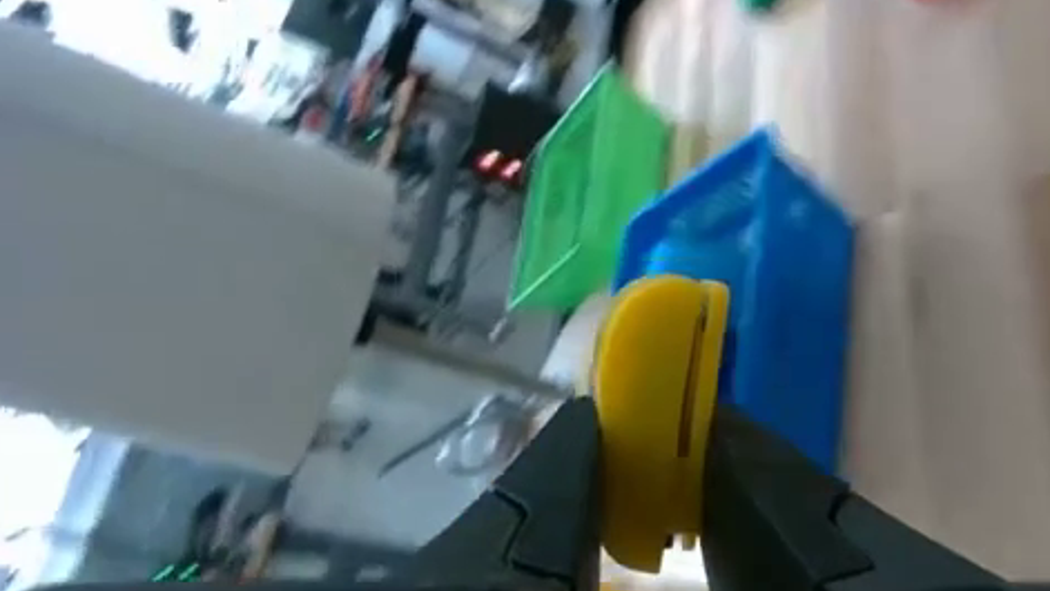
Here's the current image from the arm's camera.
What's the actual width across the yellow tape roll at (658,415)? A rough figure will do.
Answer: 14 millimeters
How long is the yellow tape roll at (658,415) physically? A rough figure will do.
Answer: 39 millimeters
